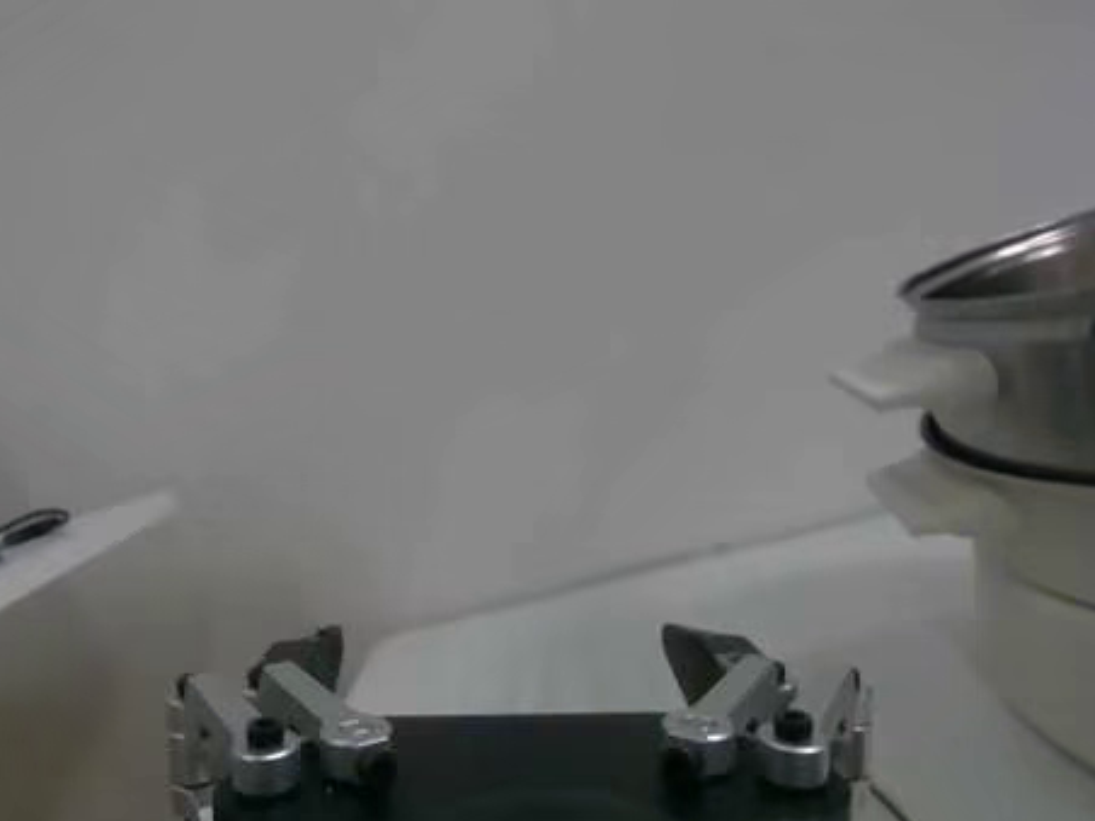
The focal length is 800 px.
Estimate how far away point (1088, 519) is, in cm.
29.5
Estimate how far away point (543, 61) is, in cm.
64.6
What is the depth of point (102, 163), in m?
0.719
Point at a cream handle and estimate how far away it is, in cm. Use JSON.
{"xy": [916, 376], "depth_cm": 32.8}
